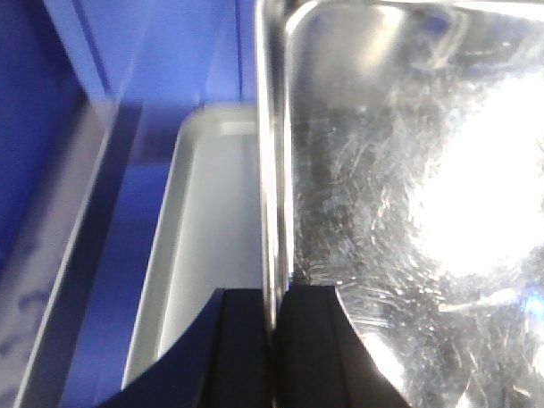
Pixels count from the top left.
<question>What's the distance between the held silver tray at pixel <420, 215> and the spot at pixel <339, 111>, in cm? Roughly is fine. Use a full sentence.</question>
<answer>In the real scene, the held silver tray at pixel <420, 215> and the spot at pixel <339, 111> are separated by 5 cm, point to point.</answer>
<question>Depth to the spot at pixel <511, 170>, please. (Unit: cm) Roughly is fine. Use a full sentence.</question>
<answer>The distance between the lens and the spot at pixel <511, 170> is 19 cm.</answer>
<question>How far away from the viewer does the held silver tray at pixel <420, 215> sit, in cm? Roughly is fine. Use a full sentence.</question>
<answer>The held silver tray at pixel <420, 215> appears at a camera distance of 18 cm.</answer>
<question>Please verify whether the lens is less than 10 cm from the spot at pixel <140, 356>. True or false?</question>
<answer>false</answer>
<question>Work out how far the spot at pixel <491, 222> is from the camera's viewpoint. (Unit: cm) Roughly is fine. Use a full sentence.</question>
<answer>From the lens, the spot at pixel <491, 222> is about 19 cm away.</answer>
